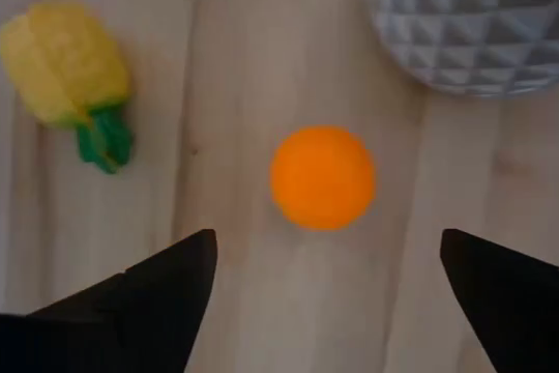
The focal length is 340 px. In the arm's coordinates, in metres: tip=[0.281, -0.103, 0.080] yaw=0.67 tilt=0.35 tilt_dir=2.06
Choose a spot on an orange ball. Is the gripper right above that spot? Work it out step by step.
Orange ball: pixel (322, 176)
Spot straight below the gripper: (316, 229)
Error right in the image ≈ 0.003 m
Error up in the image ≈ 0.025 m
Image right, in the arm's axes = (cos(yaw), sin(yaw)) = (cos(0.67), sin(0.67)) = (0.784, 0.621)
Image up, in the arm's axes = (-sin(yaw), cos(yaw)) = (-0.621, 0.784)
Move = error right * image right + error up * image up = 0.003 * (0.784, 0.621) + 0.025 * (-0.621, 0.784) = (-0.013, 0.021) m
Goal = tip + move = (0.281, -0.103) + (-0.013, 0.021) = (0.268, -0.082) m
Distance to move = sqrt((-0.013)^2 + 0.021^2) = 0.025 m
Lined up (within 0.02 m)? 0.025 >= 0.02, so no
